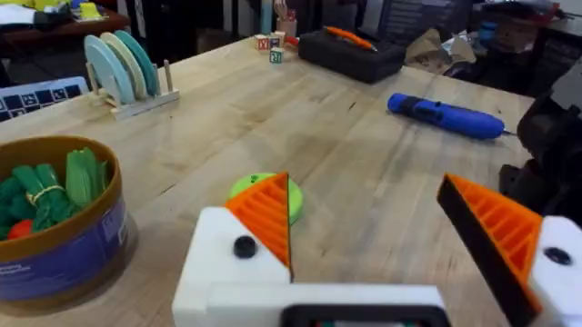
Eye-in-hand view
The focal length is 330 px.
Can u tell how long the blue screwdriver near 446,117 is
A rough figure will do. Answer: 24 cm
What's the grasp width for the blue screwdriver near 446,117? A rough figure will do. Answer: 5 cm
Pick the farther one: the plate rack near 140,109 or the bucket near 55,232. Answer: The plate rack
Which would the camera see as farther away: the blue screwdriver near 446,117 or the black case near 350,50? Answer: The black case
